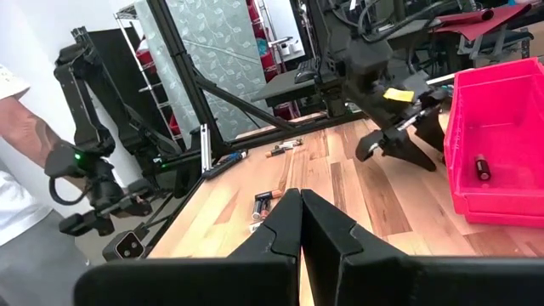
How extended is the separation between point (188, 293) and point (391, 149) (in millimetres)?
437

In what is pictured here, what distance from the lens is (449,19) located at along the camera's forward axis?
7.514 feet

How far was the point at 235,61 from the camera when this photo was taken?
228.1 centimetres

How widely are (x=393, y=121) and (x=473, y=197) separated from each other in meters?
0.189

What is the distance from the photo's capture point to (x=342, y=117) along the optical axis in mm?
733

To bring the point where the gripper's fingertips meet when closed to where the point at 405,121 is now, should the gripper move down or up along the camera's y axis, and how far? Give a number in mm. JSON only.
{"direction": "up", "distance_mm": 68}

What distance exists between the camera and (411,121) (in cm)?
43.2

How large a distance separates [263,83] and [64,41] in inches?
72.32

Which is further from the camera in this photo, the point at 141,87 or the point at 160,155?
the point at 141,87

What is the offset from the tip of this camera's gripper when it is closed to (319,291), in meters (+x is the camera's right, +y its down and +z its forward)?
(0.001, 0.021, -0.032)

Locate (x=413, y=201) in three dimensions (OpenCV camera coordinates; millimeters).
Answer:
(181, 66, 366)

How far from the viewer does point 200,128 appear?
2.644 feet

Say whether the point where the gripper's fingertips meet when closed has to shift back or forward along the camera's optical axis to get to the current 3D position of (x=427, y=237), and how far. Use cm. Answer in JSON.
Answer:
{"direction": "forward", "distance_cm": 19.5}

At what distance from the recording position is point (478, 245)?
274 mm

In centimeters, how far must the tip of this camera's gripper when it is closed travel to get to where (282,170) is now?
48.7

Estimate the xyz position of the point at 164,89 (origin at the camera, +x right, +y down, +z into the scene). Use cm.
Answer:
(-107.4, -59.6, 259.9)

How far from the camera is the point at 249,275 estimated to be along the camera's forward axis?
0.110 feet

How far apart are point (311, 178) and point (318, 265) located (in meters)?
0.450

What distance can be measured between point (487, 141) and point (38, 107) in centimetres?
329.2

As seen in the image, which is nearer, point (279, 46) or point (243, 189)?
point (243, 189)

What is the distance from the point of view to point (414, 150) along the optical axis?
0.414 metres

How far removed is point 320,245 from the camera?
0.074 m

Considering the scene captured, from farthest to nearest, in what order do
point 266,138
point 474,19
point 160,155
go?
point 474,19 → point 160,155 → point 266,138

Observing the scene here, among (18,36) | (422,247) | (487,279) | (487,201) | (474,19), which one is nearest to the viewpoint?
(487,279)

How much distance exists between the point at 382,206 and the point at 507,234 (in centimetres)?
13.7

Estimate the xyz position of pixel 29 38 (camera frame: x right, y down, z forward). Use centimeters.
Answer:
(-209.4, -95.8, 229.8)

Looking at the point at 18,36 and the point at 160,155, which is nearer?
the point at 160,155
